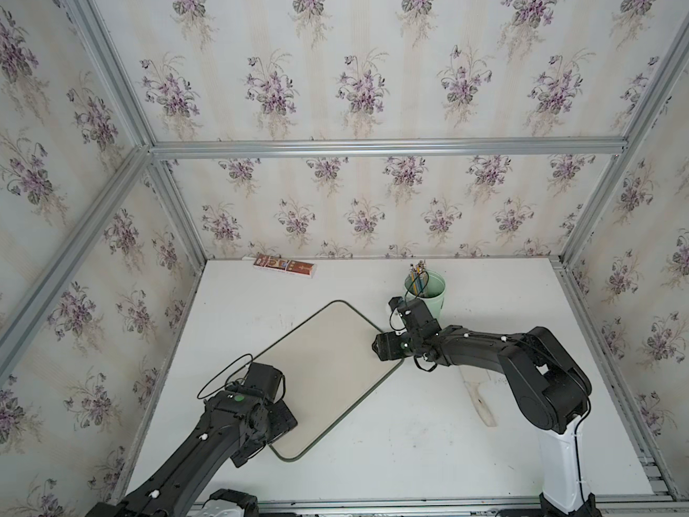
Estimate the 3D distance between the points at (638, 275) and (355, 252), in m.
0.790
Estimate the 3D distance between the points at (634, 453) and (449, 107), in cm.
90.0
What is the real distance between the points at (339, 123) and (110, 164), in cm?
52.6
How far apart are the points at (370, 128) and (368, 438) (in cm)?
74.9
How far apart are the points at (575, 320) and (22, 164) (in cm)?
127.8
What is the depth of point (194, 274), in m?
1.231
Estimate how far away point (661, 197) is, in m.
0.911
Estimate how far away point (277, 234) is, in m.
1.200
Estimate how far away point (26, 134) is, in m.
0.642
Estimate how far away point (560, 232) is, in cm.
121.2
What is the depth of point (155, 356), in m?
1.018
